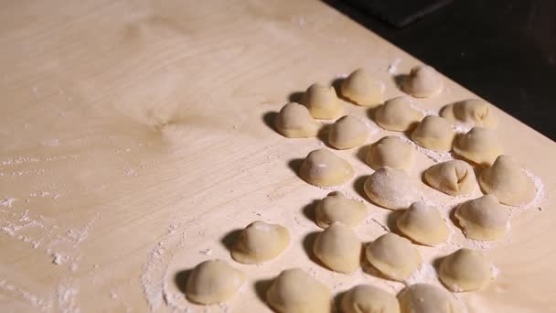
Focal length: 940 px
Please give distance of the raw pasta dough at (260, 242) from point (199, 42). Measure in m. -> 0.253
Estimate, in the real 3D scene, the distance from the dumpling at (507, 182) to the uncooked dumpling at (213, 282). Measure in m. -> 0.215
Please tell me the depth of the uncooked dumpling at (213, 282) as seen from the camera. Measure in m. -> 0.580
